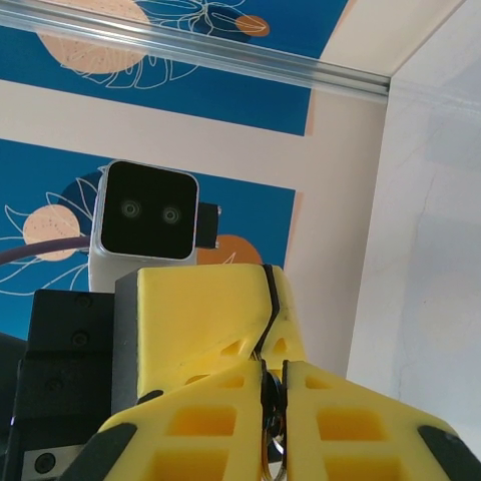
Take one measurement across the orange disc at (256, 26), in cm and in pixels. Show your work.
Actual size ≈ 5.5 cm
Edge pixels: (237, 26), (269, 26)
Size in the image = 269 - 237 = 32 px
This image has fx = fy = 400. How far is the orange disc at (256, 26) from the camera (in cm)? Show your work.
Distance from the camera = focal length × actual size / size in the image = 400 × 5.5 / 32 = 68.8 cm
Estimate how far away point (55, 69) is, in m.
0.730
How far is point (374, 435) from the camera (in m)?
0.068
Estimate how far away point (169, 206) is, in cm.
18.1
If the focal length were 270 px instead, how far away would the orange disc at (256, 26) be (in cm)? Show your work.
Distance from the camera = focal length × actual size / size in the image = 270 × 5.5 / 32 = 46.4 cm
